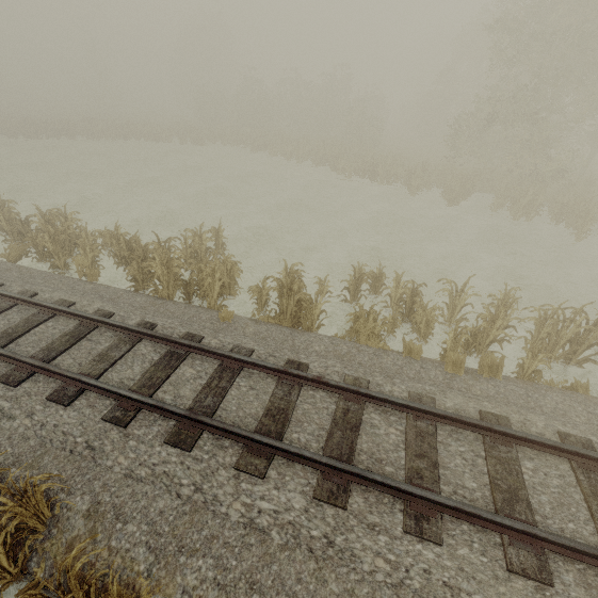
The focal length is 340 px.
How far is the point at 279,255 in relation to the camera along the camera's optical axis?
14.0 meters

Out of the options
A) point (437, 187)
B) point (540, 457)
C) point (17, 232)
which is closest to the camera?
point (540, 457)

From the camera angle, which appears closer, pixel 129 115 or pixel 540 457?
pixel 540 457

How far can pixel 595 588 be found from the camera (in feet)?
14.2

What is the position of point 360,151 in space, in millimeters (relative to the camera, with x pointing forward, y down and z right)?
(27135, -11945, 4957)

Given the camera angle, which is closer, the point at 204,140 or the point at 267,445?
the point at 267,445

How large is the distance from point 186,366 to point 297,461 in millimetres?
2982

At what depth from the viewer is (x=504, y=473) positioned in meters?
5.38

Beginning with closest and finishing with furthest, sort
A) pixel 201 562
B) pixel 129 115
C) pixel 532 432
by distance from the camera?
1. pixel 201 562
2. pixel 532 432
3. pixel 129 115

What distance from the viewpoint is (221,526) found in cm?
470

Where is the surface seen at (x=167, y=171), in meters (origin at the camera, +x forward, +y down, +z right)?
(25.73, -10.03, -10.22)

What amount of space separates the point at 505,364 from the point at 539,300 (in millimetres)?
4246

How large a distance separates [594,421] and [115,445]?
27.6 feet

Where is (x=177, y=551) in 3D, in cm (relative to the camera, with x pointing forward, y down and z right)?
(442, 317, -154)

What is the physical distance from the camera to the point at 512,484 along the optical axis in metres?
5.25

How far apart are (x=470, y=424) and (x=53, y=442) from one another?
687 cm

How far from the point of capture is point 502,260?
14.3 m

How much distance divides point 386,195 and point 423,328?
15.1m

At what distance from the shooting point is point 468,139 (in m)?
22.6

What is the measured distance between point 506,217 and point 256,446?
19.0 m

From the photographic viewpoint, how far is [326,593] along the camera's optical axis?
4200mm

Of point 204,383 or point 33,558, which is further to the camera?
point 204,383

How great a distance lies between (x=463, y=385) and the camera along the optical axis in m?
7.14
